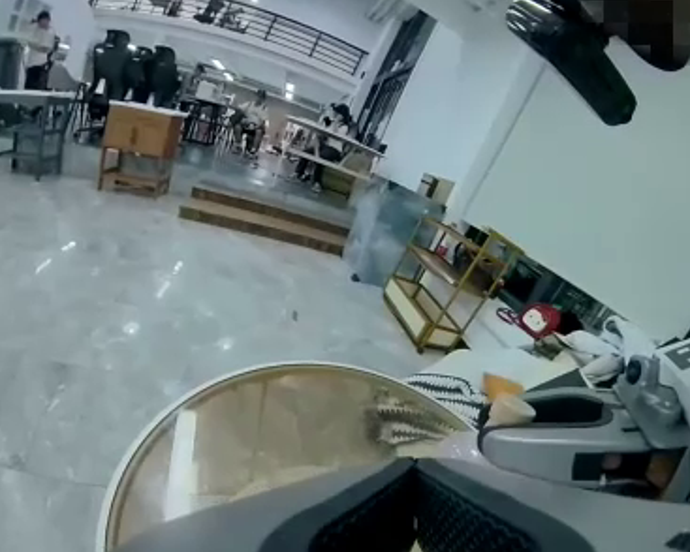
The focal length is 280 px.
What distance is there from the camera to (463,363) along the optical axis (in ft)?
3.486

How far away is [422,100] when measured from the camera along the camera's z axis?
3.044 metres

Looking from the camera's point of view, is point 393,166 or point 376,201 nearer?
point 376,201

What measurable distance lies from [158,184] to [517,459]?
3070mm

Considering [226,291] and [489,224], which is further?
[489,224]

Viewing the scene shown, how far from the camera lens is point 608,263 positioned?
1075mm

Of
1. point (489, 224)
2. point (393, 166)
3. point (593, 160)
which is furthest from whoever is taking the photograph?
point (393, 166)

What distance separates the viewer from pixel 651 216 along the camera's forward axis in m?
0.896

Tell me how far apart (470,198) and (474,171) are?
207 millimetres

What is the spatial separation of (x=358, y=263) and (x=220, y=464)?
1.887m

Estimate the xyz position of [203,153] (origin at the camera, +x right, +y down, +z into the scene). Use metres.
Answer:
(-1.931, -1.680, 3.755)

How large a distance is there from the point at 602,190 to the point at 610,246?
1.124 feet

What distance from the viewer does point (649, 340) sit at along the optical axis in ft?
2.303

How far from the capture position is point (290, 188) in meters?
3.344

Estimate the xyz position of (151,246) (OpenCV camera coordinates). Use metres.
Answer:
(-1.179, -0.202, 1.657)

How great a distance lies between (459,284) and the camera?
1431mm

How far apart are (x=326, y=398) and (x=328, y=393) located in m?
0.012

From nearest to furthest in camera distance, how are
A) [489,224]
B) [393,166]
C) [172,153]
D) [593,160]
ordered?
[593,160] → [489,224] → [172,153] → [393,166]

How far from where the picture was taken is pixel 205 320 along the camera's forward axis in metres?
1.233

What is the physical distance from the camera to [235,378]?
1.435 ft

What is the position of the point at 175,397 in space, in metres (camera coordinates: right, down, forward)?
(-0.558, 0.366, 0.832)

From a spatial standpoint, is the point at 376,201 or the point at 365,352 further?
the point at 376,201

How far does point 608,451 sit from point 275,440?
0.506 m
